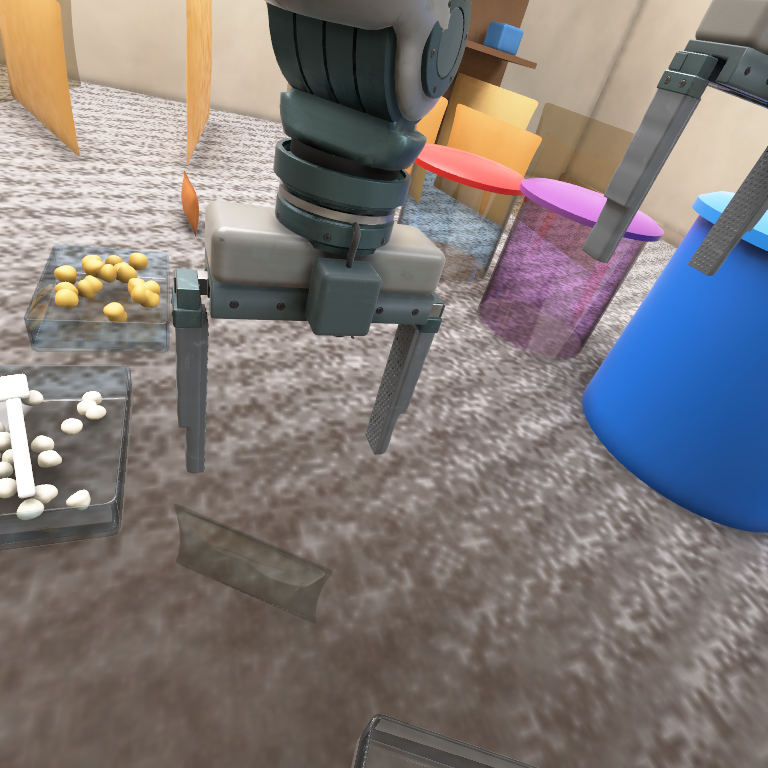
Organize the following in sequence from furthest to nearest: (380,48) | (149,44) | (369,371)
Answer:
(149,44), (369,371), (380,48)

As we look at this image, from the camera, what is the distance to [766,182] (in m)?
0.388

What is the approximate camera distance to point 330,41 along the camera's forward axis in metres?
0.182

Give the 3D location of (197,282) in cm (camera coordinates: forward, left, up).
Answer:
(24.5, 9.9, 5.4)

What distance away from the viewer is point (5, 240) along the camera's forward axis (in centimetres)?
77.4

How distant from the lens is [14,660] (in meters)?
0.340

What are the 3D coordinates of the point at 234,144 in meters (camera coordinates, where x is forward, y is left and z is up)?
(1.594, 0.516, 0.826)

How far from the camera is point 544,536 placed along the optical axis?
0.560m

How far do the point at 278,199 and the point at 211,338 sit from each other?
513mm

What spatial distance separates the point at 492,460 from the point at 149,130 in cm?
152.7

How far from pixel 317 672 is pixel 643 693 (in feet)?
1.020

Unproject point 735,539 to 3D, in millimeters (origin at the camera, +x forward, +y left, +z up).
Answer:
(642, -488, -216)

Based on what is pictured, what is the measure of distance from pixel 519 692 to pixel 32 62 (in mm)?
1588

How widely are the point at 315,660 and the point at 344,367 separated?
16.84 inches

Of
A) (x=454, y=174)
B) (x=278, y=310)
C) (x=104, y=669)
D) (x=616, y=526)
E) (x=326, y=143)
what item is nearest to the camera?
(x=326, y=143)

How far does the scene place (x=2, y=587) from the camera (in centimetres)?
37.5

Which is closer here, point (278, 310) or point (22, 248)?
point (278, 310)

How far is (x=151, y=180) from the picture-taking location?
1145 millimetres

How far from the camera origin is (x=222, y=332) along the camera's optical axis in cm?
72.3

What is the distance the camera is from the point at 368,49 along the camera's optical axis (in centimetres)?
17.7

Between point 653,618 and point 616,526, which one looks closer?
point 653,618

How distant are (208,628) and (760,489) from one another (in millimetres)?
688

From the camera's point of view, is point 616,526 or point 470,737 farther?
point 616,526
